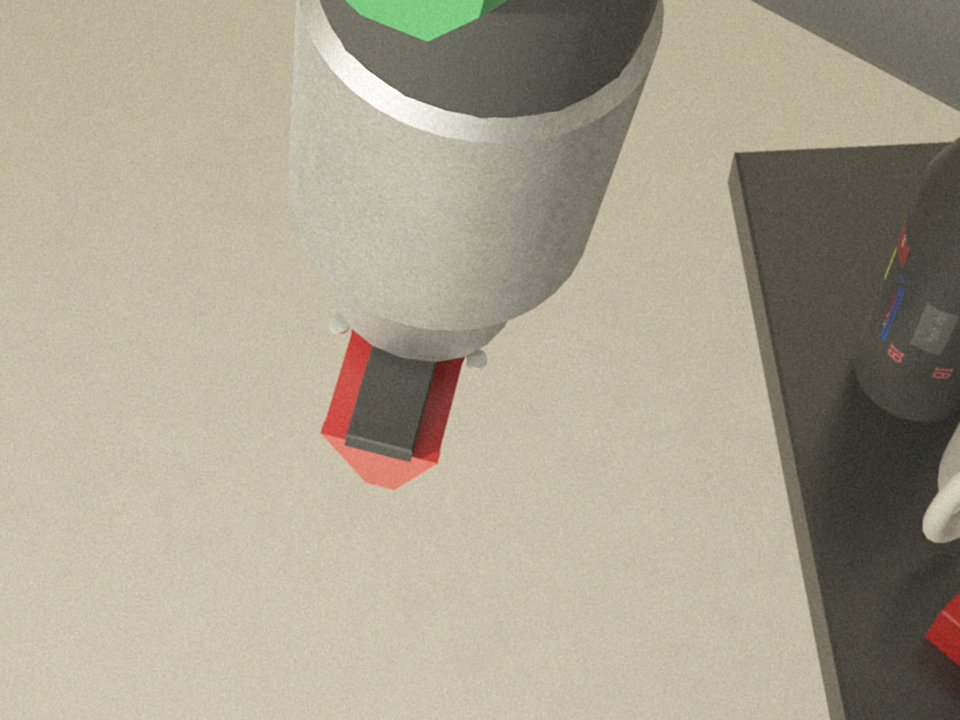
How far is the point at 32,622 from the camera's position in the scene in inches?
66.08

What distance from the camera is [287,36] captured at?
2118 mm

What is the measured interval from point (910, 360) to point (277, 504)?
1109mm

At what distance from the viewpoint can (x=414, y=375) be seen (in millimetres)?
363

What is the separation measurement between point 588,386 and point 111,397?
0.54m

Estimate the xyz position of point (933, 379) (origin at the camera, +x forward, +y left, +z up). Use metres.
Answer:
(0.743, -0.209, -0.009)

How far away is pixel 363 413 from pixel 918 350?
0.43 m

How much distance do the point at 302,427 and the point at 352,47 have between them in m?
1.55

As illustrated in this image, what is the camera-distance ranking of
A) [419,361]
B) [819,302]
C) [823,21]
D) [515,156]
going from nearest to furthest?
[823,21], [515,156], [419,361], [819,302]

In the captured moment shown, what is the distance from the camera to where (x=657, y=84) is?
2.08 meters

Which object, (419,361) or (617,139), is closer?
(617,139)

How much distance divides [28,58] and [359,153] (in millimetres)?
1929

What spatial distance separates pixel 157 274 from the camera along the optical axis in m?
1.91

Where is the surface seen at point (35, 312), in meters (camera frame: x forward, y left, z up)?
(1.884, 0.520, 0.056)

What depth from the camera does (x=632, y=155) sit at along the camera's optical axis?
2016 mm

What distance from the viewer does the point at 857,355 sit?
78.7 cm

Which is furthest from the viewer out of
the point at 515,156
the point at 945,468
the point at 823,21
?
the point at 945,468

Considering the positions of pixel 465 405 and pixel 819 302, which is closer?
pixel 819 302

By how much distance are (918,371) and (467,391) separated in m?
1.11

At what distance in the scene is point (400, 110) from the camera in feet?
0.88

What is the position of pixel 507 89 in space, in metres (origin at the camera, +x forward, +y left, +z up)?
(0.262, -0.004, 0.044)

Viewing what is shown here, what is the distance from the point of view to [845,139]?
2033 millimetres
